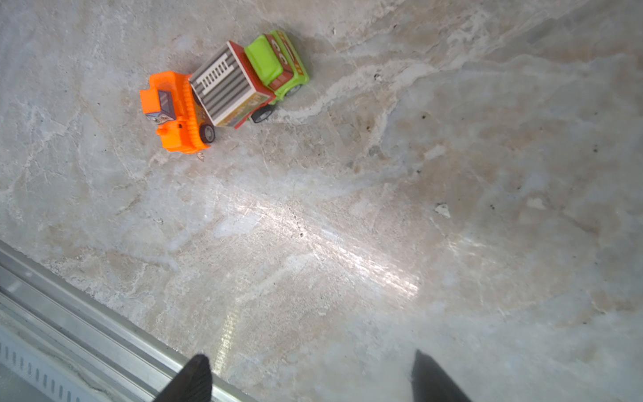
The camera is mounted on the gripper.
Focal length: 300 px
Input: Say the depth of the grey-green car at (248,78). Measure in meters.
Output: 0.139
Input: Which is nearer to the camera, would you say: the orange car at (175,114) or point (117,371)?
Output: orange car at (175,114)
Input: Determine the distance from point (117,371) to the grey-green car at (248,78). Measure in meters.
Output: 0.279
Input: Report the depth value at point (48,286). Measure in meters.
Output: 0.266
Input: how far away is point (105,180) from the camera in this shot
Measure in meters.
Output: 0.222
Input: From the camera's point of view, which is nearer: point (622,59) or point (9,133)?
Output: point (622,59)
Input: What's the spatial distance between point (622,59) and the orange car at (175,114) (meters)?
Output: 0.216
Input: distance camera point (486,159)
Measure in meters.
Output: 0.153
